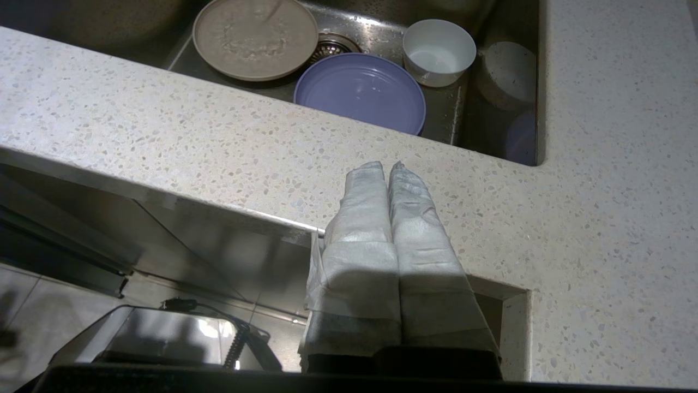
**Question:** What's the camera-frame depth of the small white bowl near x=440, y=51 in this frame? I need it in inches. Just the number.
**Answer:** 23

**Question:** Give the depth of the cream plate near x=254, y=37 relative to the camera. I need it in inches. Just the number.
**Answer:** 22

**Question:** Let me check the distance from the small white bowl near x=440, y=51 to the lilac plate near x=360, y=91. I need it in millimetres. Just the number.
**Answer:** 155

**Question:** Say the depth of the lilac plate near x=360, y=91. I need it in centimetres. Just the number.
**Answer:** 55

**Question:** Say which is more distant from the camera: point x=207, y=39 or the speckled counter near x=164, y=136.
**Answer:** point x=207, y=39

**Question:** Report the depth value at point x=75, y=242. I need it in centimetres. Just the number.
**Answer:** 76

